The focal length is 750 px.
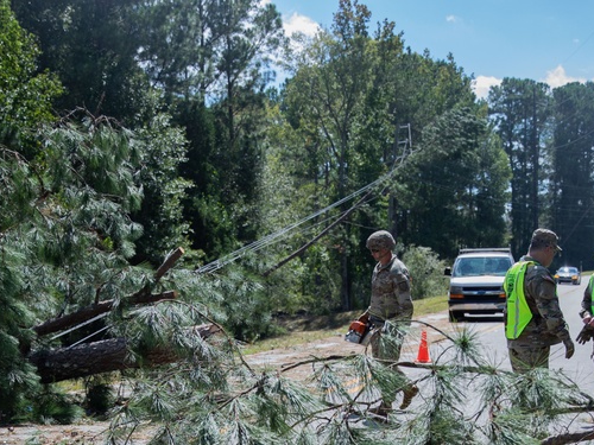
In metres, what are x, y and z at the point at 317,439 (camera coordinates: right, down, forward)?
(0.10, 1.05, 3.62)

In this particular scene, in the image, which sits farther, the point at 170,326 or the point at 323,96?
the point at 323,96

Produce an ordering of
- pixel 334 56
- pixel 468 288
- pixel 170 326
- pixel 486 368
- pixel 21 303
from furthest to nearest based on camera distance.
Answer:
pixel 334 56 > pixel 468 288 > pixel 21 303 > pixel 170 326 > pixel 486 368

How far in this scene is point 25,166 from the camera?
8.55m

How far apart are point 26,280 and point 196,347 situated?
339cm

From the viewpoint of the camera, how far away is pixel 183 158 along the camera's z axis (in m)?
24.8

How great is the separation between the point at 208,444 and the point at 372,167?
41.1 m

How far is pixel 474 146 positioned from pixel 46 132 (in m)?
42.4

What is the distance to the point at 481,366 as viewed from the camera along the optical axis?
4.04 m

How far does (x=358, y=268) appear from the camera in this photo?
141ft

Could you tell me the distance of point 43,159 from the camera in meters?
10.5

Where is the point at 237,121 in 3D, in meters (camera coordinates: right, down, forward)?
(-2.76, -4.65, 34.49)

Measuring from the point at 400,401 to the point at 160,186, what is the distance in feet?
63.5

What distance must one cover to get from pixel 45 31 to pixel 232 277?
19.0 meters

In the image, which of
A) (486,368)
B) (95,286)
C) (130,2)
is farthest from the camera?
(130,2)

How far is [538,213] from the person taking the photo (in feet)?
252

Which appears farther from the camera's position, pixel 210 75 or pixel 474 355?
pixel 210 75

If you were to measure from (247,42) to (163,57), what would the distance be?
6.18m

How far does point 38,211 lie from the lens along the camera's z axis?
882cm

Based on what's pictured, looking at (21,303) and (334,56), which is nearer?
(21,303)

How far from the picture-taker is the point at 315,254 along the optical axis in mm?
40738

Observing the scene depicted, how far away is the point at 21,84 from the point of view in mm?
16110

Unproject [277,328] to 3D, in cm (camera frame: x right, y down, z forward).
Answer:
(-68, 369, 2612)
